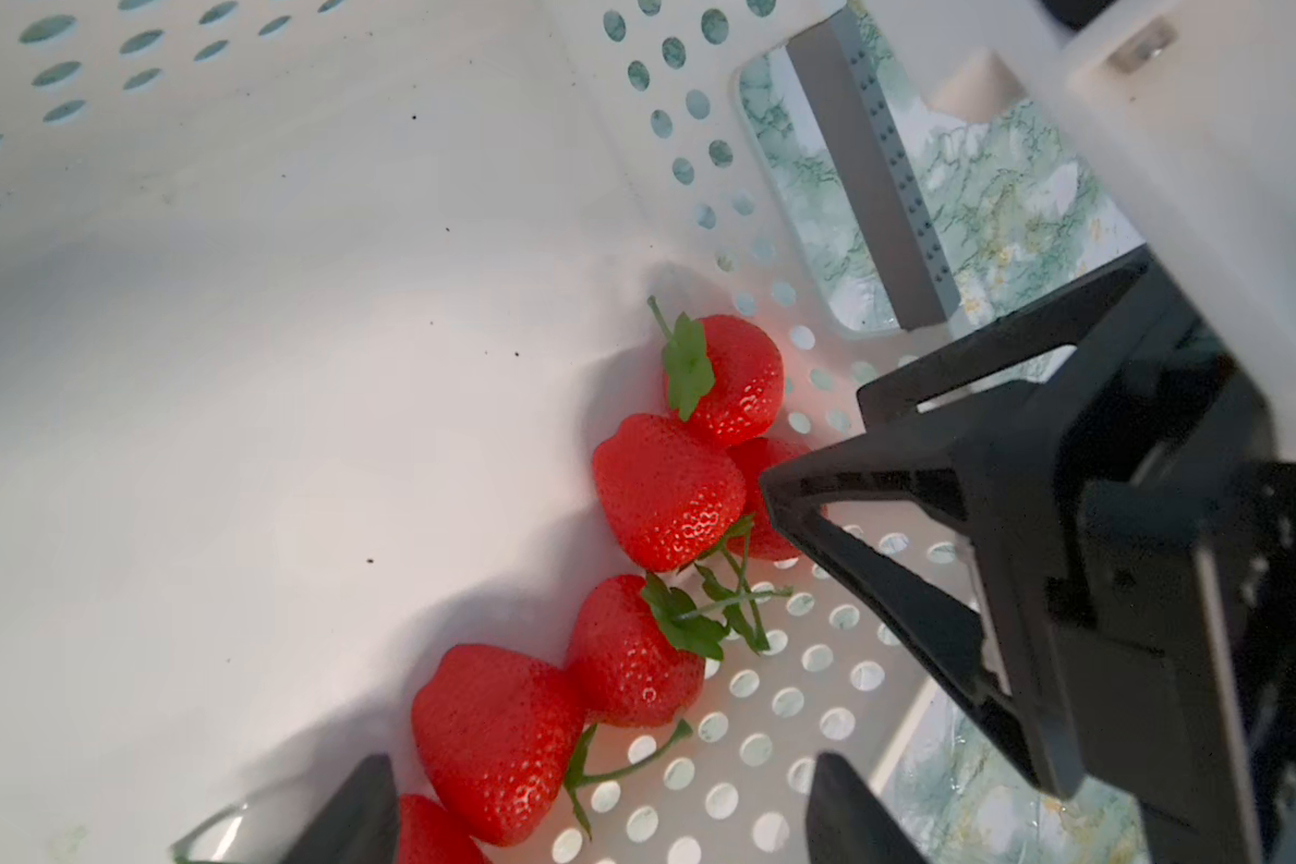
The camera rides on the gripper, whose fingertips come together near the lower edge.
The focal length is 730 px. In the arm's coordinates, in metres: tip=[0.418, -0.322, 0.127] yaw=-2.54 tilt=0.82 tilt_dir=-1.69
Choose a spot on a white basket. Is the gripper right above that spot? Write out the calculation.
White basket: pixel (40, 462)
Where the gripper would land: (337, 644)
Gap right in the image ≈ -0.062 m
Gap up in the image ≈ 0.042 m
Image right, in the arm's axes = (cos(yaw), sin(yaw)) = (cos(-2.54), sin(-2.54)) = (-0.824, -0.566)
Image up, in the arm's axes = (-sin(yaw), cos(yaw)) = (0.566, -0.824)
Move = gap right × image right + gap up × image up = -0.062 × (-0.824, -0.566) + 0.042 × (0.566, -0.824) = (0.075, 0.000) m
New position = tip + move = (0.418, -0.322) + (0.075, 0.000) = (0.493, -0.322) m
Distance to move = √(0.075² + 0.000²) = 0.075 m
Lined up (within 0.02 m)? 0.075 ≥ 0.02, so no
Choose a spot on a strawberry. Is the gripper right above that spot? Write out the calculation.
Strawberry: pixel (499, 716)
Where the gripper would land: (337, 644)
Gap right in the image ≈ 0.034 m
Gap up in the image ≈ -0.016 m
Image right, in the arm's axes = (cos(yaw), sin(yaw)) = (cos(-2.54), sin(-2.54)) = (-0.824, -0.566)
Image up, in the arm's axes = (-sin(yaw), cos(yaw)) = (0.566, -0.824)
Move = gap right × image right + gap up × image up = 0.034 × (-0.824, -0.566) + (-0.016) × (0.566, -0.824) = (-0.037, -0.006) m
New position = tip + move = (0.418, -0.322) + (-0.037, -0.006) = (0.381, -0.328) m
Distance to move = √((-0.037)² + (-0.006)²) = 0.037 m
Lined up (within 0.02 m)? 0.037 ≥ 0.02, so no
